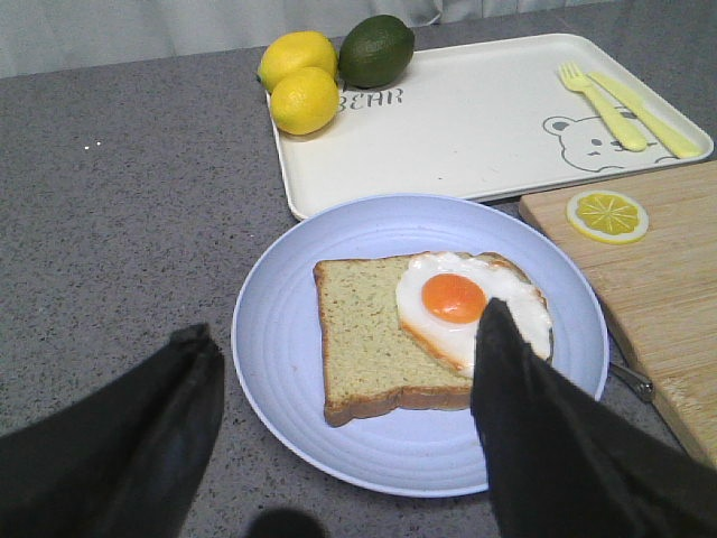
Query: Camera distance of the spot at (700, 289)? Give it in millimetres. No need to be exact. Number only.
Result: 369
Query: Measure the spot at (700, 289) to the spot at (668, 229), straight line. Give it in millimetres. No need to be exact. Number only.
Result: 59
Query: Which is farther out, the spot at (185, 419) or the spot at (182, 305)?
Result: spot at (182, 305)
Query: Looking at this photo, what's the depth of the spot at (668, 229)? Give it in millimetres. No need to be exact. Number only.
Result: 411
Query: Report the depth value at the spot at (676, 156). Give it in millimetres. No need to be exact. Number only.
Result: 489
